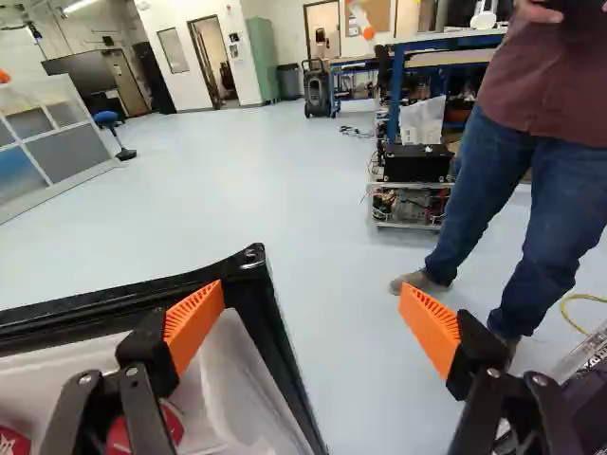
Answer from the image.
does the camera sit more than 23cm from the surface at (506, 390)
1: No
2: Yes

1

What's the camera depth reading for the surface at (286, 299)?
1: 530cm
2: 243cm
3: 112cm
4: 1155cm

3

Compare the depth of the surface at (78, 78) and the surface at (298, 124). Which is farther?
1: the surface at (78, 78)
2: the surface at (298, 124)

1

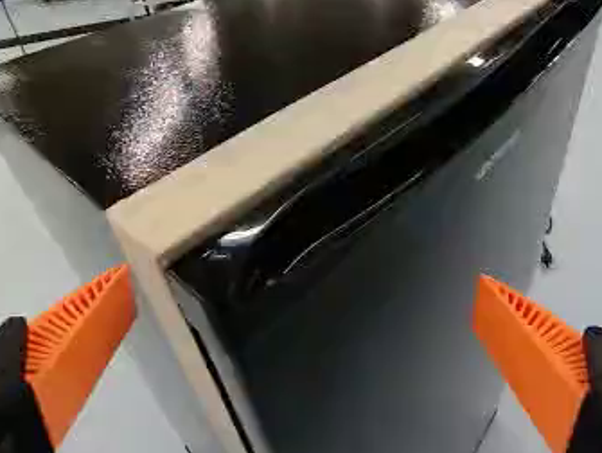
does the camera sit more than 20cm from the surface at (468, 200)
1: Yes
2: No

1

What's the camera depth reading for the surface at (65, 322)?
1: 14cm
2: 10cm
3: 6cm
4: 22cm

1

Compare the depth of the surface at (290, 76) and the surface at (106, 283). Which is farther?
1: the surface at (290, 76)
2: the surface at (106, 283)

1

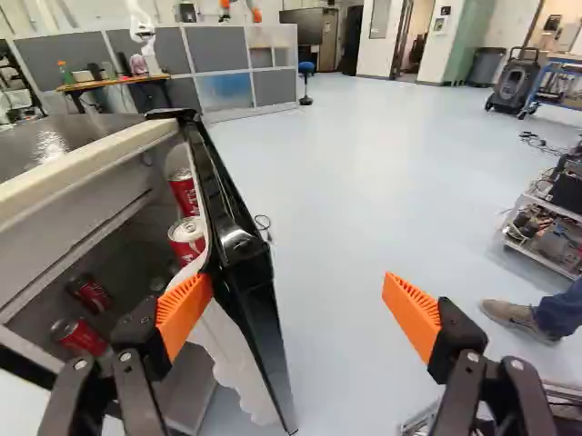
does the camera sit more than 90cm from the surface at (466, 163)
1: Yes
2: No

1

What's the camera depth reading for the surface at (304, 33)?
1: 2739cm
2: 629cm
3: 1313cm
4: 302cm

2

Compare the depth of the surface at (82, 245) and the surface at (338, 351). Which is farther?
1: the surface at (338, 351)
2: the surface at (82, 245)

1

